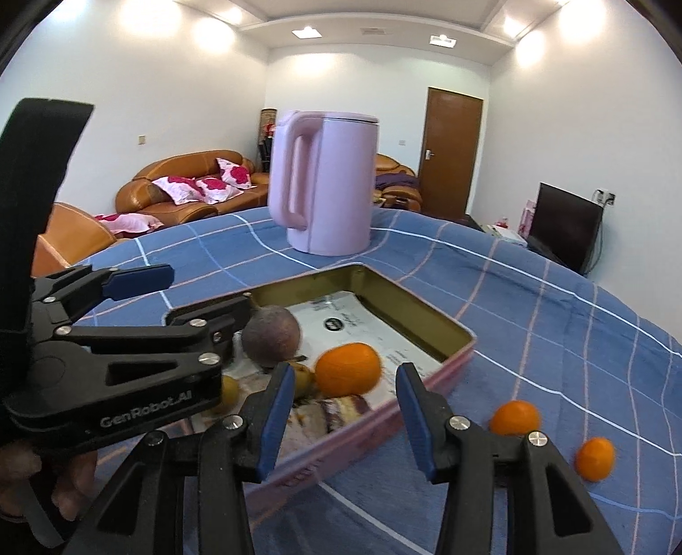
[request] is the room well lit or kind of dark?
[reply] it's well lit, with bright ceiling lights shining on the walls.
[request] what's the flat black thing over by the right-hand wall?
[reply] a tv or monitor screen
[request] Which one's nearer, the tall pink kettle located at (325, 183) or the spot at (227, 190)?
[reply] the tall pink kettle located at (325, 183)
[request] What's the depth of the spot at (270, 145) in this frame?
[reply] 3.633 meters
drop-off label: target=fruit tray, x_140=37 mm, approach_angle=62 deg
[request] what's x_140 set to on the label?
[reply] x_140 is set to 37 mm.
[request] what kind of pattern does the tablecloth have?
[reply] it has thin pale lines crossing each other in a loose check pattern.
[request] Compare the depth of the spot at (402, 383) and the big purple round fruit located at (271, 337); which is closer to the camera?
[reply] the spot at (402, 383)
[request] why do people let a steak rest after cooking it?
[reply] resting helps the meat hold on to its juices when you cut it.
